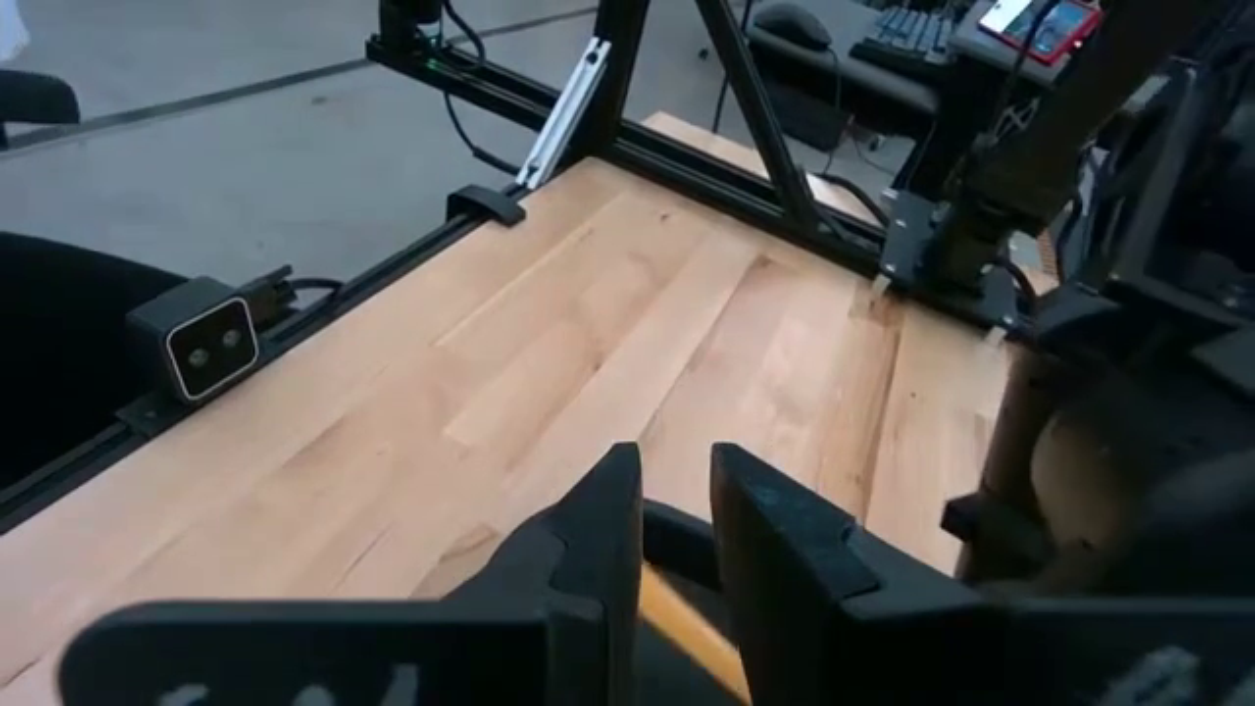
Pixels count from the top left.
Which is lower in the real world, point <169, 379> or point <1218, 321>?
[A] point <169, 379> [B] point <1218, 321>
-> A
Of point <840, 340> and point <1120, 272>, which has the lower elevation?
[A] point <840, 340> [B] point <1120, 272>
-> A
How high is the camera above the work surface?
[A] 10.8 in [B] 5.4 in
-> A
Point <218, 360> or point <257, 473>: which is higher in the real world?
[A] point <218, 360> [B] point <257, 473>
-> A
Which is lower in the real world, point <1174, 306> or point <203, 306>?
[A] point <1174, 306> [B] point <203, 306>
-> B
